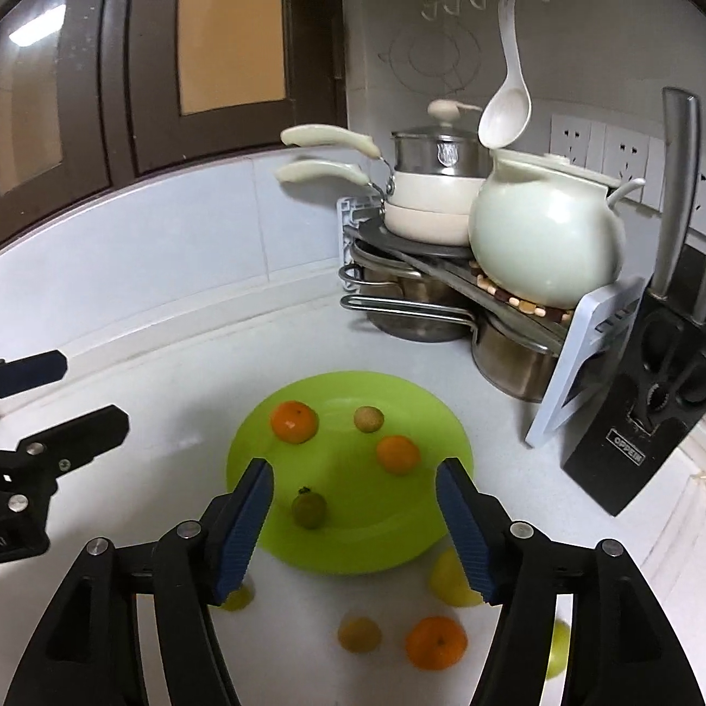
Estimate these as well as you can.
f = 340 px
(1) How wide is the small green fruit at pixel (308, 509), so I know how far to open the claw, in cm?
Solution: 2.9 cm.
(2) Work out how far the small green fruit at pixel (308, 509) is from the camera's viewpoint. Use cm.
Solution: 23.9 cm.
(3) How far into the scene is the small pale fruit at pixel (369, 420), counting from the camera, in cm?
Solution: 31.4 cm.
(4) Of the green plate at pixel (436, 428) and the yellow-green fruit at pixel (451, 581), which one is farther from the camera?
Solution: The green plate.
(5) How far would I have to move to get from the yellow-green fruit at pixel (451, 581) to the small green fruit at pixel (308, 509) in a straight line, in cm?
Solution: 11.8 cm.
